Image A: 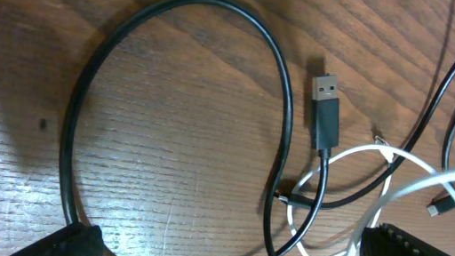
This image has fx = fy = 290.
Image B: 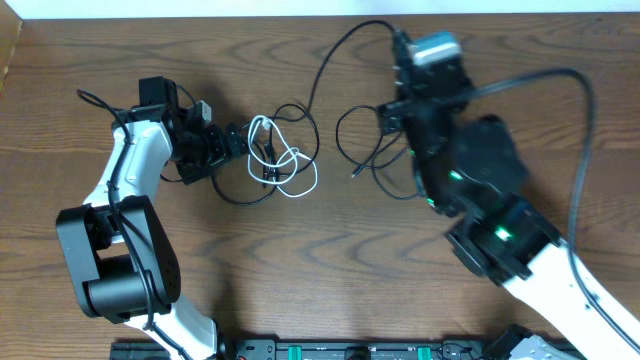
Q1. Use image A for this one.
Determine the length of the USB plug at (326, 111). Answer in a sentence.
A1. I'd say 4.2 centimeters.

